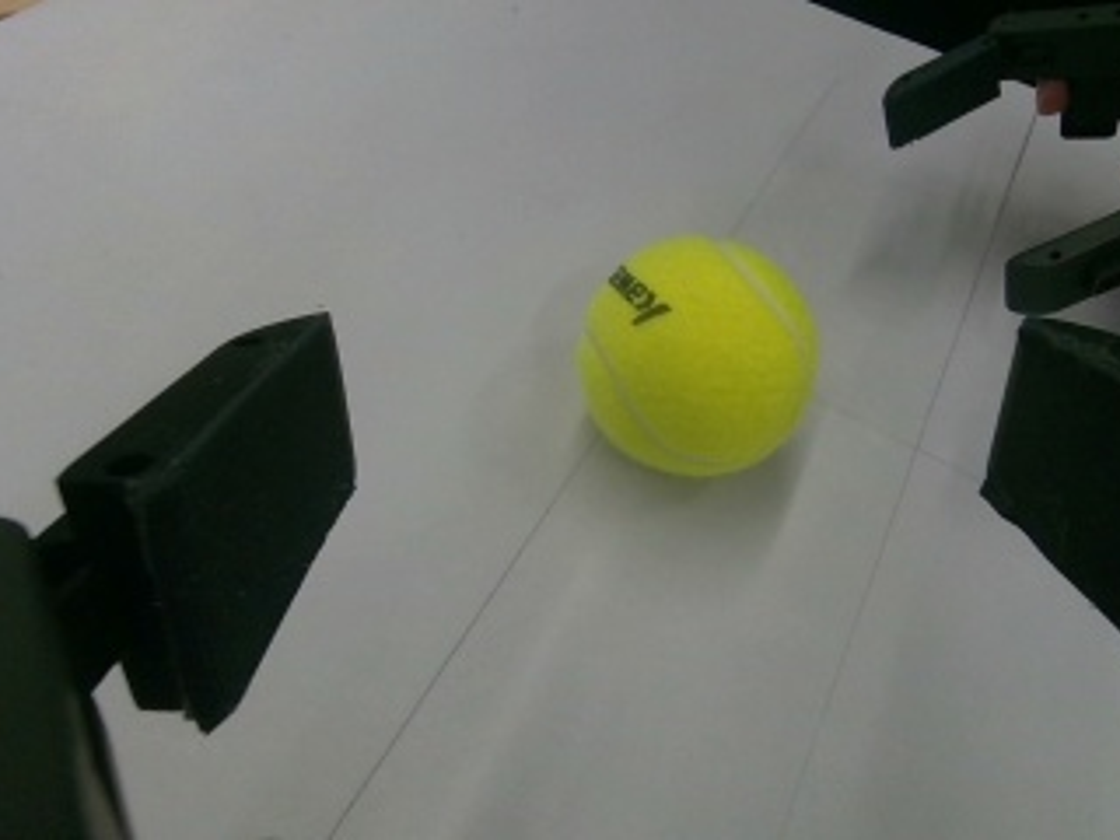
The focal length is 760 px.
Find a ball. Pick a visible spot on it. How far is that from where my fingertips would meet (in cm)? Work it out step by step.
Where the fingertips would meet: at (656, 387), depth ≈ 10.8 cm
Ball: at (698, 355), depth ≈ 18.4 cm
Forward = object depth - fingertip depth = 18.4 - 10.8 = 7.6 cm
Right of the fingertips ≈ 1.3 cm
Down from the fingertips ≈ -1.1 cm
Total distance = √(forward² + right² + down²) = √(7.6² + 1.3² + (-1.1)²) = 7.8 cm
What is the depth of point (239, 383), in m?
0.078
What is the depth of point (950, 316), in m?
0.291
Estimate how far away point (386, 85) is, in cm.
31.7
